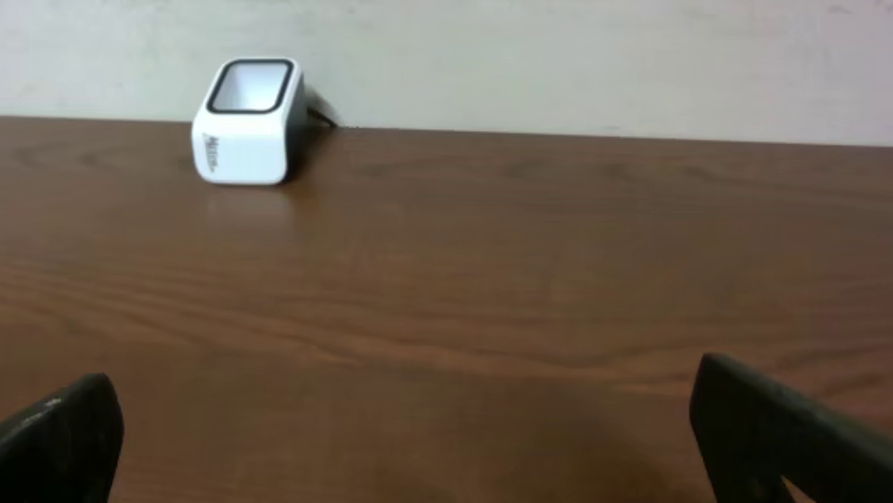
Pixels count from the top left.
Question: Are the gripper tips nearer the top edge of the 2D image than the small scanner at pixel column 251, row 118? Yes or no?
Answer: No

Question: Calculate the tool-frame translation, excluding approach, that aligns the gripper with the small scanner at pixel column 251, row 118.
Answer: Left: 12.7 cm, then down: 5.7 cm

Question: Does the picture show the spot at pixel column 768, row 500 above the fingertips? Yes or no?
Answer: No

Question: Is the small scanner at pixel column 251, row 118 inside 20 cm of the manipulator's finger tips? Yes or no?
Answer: No

